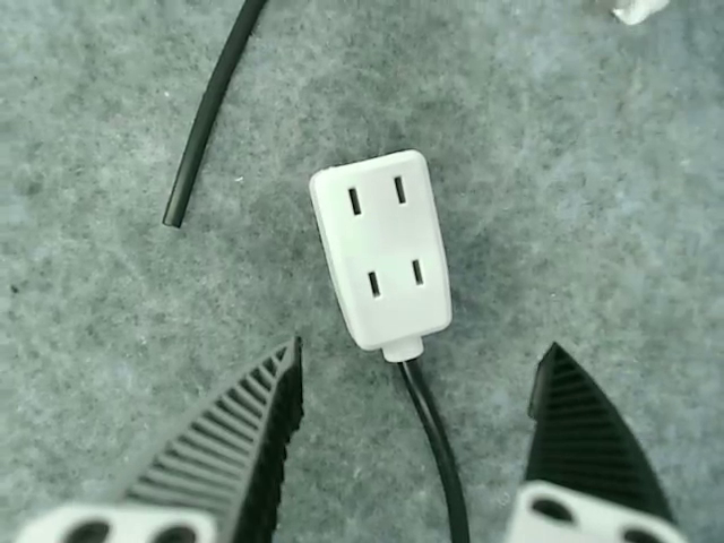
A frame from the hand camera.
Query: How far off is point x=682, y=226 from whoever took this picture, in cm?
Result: Around 16.7 centimetres
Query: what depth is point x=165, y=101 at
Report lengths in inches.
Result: Around 5.7 inches
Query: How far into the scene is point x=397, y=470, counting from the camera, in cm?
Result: Around 15.2 centimetres
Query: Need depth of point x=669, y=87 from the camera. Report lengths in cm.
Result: Around 16.6 centimetres
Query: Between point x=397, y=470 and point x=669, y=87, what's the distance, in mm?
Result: Around 149 millimetres
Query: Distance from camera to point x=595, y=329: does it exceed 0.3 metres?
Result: No
